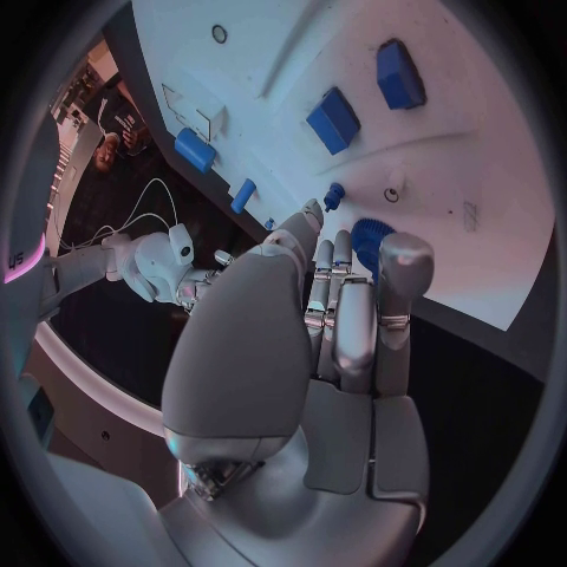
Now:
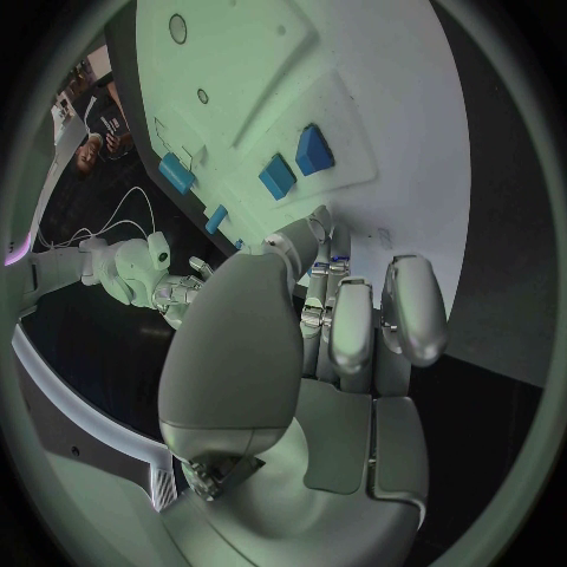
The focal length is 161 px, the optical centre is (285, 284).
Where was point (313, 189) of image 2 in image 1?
[383, 141]
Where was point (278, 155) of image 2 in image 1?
[334, 90]
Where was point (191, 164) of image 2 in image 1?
[210, 133]
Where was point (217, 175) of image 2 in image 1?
[243, 142]
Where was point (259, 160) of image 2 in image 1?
[302, 104]
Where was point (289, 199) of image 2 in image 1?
[346, 156]
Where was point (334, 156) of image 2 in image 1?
[426, 90]
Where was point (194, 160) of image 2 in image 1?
[212, 126]
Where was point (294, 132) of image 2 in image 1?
[364, 53]
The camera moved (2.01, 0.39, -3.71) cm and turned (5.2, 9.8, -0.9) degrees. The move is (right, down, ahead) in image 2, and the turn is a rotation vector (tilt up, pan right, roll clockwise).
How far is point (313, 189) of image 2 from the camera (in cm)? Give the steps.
In image 1: (383, 141)
Lens distortion: too large to triangulate
Estimated depth ≈ 11.1 cm
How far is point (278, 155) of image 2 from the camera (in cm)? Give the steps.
In image 1: (334, 90)
Lens distortion: too large to triangulate
Estimated depth ≈ 10.1 cm
